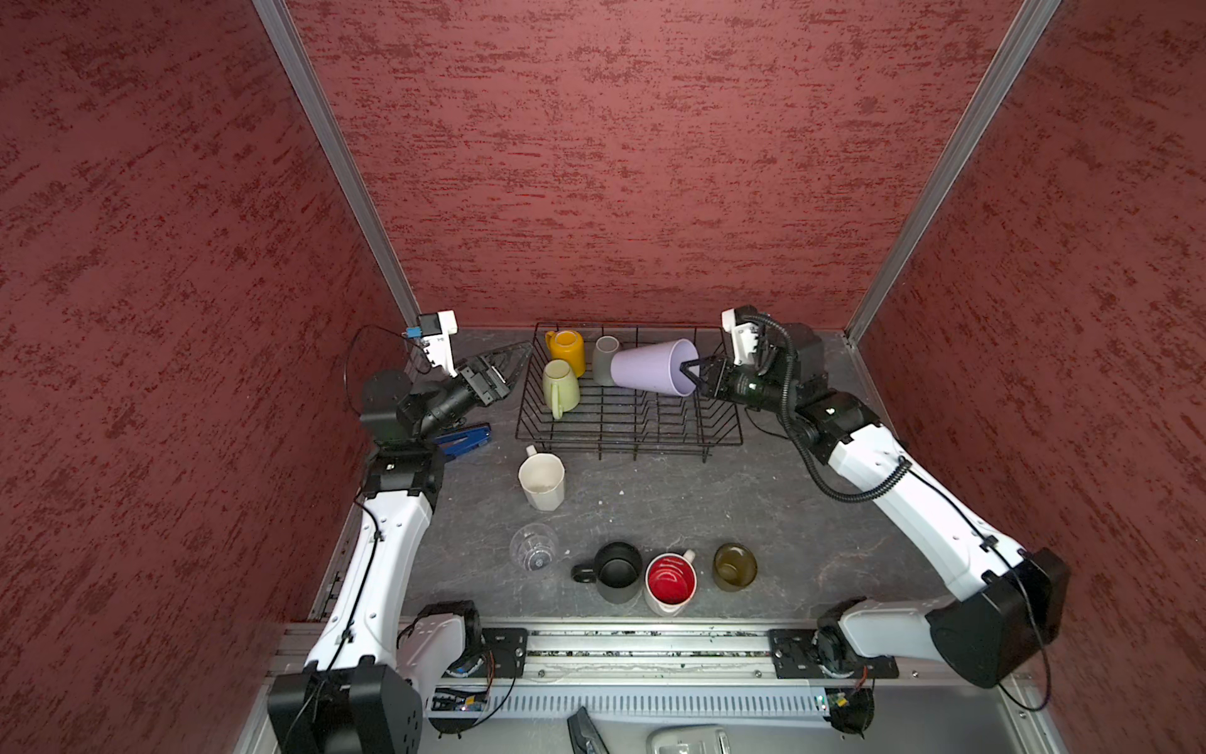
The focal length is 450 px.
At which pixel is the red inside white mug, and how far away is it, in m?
(672, 577), 0.820 m
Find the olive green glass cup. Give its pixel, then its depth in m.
(735, 568), 0.841 m
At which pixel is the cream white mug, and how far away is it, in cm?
(541, 475), 90.2 cm
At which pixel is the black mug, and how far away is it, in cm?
(616, 568), 83.4 cm
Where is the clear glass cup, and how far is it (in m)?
(534, 545), 0.862 m
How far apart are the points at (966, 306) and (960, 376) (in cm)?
13.8
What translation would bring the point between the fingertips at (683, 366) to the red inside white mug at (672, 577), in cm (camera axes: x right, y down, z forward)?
-0.9, 37.9, 7.2
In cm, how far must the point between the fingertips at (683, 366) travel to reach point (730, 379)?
10.6
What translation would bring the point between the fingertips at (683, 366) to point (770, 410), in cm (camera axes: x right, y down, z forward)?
10.4, 6.3, -11.9
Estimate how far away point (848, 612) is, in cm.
65.3
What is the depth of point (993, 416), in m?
0.822
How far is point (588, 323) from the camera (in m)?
1.272
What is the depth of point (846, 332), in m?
1.281
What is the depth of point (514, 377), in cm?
61.0
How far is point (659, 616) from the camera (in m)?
0.796
